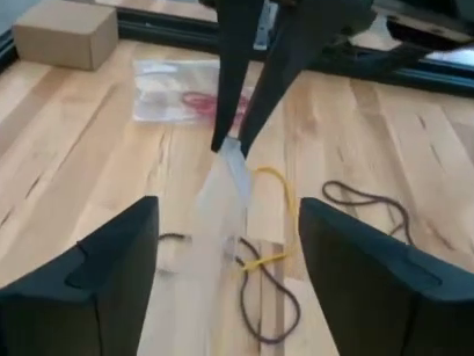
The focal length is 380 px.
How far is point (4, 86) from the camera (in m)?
0.458
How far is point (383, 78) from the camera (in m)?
0.549
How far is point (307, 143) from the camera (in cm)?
43.0
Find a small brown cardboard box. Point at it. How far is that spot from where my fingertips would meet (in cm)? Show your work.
Where the fingertips would meet: pixel (230, 216), depth ≈ 11.0 cm
Small brown cardboard box: pixel (65, 31), depth ≈ 47.1 cm
Ahead = object depth - fingertip depth = 47.1 - 11.0 = 36.1 cm
Right of the fingertips ≈ -17.4 cm
Down from the fingertips ≈ -16.9 cm
Straight-line distance = √(ahead² + right² + down²) = √(36.1² + (-17.4)² + (-16.9)²) = 43.5 cm
